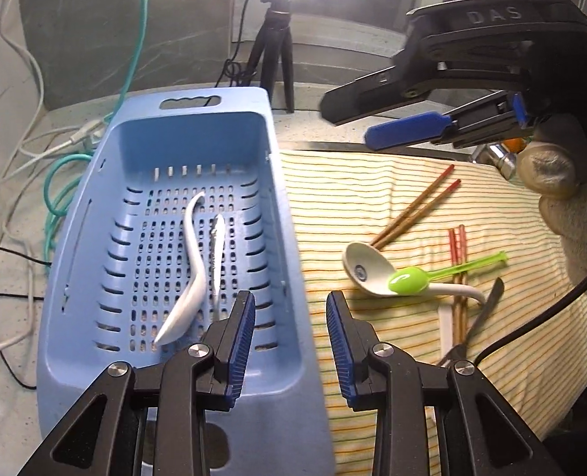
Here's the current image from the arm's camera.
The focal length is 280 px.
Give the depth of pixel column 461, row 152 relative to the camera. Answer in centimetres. 45 cm
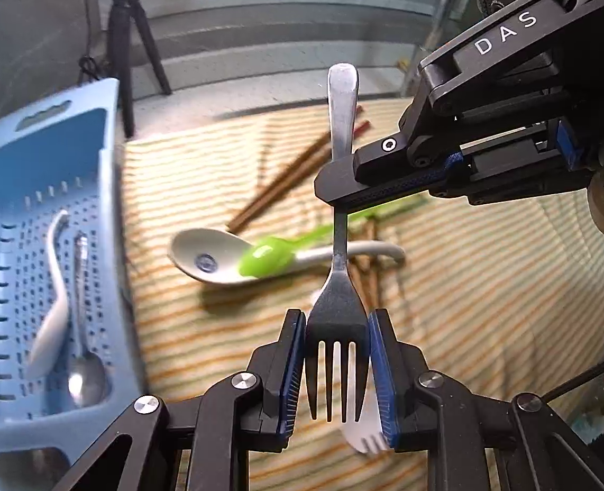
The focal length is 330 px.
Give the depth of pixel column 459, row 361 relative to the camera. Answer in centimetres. 20 cm
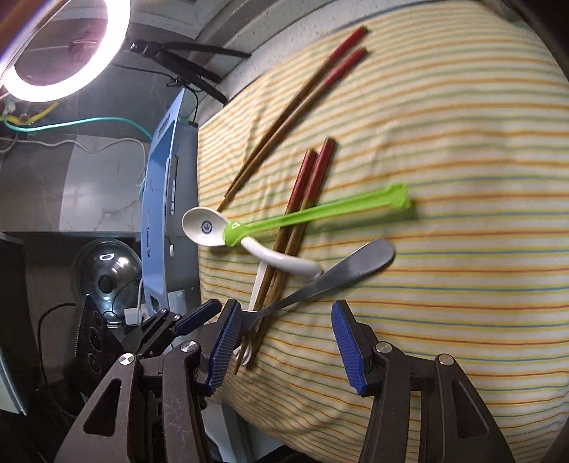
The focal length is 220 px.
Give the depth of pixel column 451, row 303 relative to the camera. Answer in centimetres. 9 cm
